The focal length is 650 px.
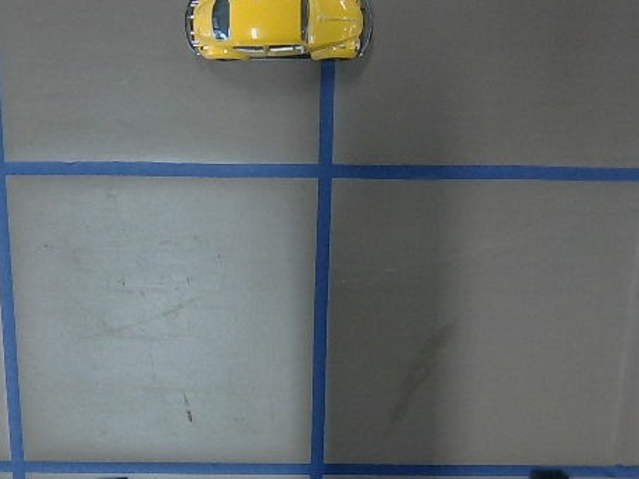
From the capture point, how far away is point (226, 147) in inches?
18.63

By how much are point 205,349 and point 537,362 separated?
0.259 metres

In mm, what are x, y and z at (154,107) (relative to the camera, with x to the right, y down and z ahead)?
(-119, -96, 465)

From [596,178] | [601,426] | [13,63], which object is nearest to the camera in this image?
[13,63]

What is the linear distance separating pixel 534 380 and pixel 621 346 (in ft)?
0.233

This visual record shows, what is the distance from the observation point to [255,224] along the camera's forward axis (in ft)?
1.587

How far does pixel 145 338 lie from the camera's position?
493 mm

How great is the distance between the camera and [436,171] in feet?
1.595

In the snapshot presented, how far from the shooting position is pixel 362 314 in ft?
1.644

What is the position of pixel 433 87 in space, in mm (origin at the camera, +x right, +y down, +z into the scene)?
(81, -109, 476)

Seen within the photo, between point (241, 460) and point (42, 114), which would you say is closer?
point (42, 114)

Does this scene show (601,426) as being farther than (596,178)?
Yes

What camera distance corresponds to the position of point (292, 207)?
0.483 meters

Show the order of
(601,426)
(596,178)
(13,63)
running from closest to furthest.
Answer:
(13,63), (596,178), (601,426)

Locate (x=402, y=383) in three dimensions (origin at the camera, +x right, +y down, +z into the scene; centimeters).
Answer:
(6.5, 11.3, 51.3)

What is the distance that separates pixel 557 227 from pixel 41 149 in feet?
1.264

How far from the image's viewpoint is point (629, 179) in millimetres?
497

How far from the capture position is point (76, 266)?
47.9cm

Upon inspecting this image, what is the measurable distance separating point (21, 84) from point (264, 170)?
0.184 m

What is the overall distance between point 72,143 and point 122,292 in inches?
4.57

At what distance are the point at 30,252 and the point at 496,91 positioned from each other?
363 millimetres

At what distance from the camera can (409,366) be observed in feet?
1.676
